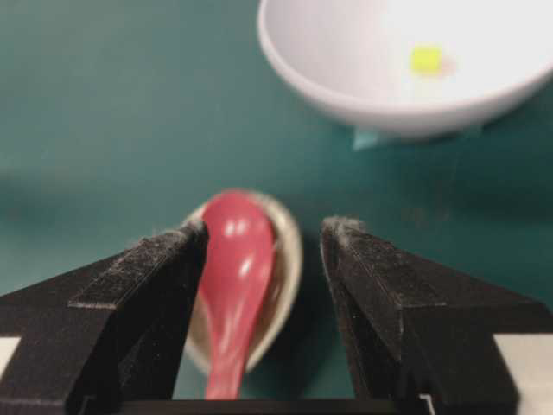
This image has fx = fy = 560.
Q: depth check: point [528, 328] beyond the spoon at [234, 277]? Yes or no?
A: no
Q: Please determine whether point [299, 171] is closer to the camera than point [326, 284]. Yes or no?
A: no
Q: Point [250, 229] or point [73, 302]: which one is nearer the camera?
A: Point [73, 302] is nearer the lens.
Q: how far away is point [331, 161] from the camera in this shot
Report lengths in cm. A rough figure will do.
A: About 31 cm from the camera.
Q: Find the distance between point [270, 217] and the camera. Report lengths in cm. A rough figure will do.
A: About 27 cm from the camera.
